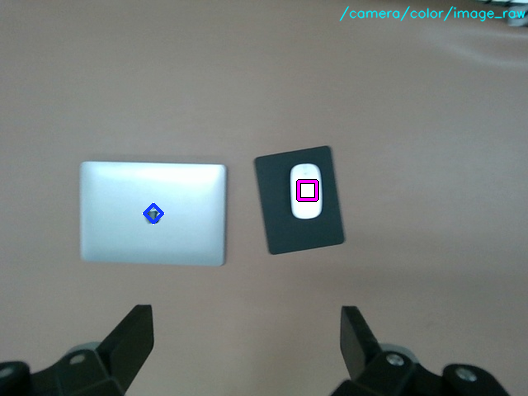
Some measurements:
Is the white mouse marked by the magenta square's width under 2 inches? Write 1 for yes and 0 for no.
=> 0
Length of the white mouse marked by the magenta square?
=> At its longest, the white mouse marked by the magenta square measures roughly 4.5 inches.
